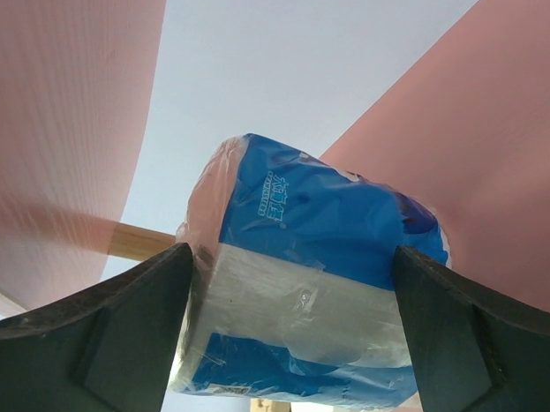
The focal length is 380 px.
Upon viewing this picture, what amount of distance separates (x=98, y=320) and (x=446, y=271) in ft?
0.30

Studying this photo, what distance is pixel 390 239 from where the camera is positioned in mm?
148

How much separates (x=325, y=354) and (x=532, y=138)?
4.45 inches

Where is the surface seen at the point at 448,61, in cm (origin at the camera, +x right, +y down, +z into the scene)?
(9.5, -7.9, 20.1)

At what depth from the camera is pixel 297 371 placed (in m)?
0.14

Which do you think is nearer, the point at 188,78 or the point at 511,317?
the point at 511,317

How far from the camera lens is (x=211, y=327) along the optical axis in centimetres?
13.5

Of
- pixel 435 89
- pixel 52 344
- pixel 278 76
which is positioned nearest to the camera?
pixel 52 344

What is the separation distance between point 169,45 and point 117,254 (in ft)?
0.81

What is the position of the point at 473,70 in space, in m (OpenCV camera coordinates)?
(0.098, -0.067, 0.180)

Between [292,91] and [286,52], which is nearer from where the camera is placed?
[286,52]

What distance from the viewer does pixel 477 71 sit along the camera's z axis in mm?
177

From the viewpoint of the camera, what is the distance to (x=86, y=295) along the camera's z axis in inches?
3.73

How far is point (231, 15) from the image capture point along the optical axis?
408 millimetres

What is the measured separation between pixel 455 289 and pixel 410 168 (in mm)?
127

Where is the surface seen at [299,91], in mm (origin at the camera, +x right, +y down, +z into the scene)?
(32, -146, 487)

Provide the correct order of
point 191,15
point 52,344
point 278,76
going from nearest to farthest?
point 52,344
point 191,15
point 278,76

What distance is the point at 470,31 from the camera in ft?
0.62

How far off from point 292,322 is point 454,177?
10.1 centimetres

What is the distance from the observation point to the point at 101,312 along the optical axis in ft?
0.27

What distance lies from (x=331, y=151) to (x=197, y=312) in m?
0.22

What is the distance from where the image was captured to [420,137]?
8.17 inches

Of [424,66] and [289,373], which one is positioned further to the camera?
[424,66]
